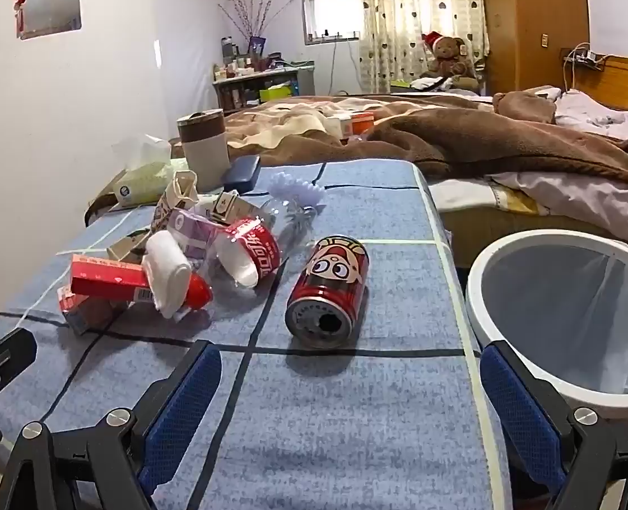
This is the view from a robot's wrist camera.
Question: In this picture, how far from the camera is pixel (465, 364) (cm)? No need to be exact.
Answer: Looks like 21 cm.

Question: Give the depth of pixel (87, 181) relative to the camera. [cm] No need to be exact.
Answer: Looks like 138 cm.

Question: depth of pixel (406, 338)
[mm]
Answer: Roughly 236 mm.

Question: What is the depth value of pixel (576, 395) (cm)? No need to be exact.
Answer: It's roughly 15 cm from the lens.

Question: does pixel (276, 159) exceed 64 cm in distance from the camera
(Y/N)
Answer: Y

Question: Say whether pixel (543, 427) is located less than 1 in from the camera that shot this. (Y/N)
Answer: N

